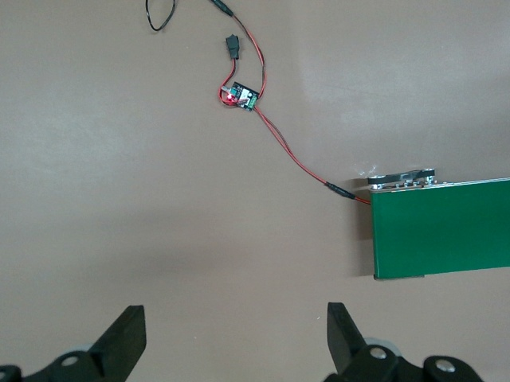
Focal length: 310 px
Q: Please work out how wide the small circuit board located at [241, 95] is.
A: about 33 millimetres
Q: What size is the small circuit board located at [241, 95] along its longest edge?
A: about 54 millimetres
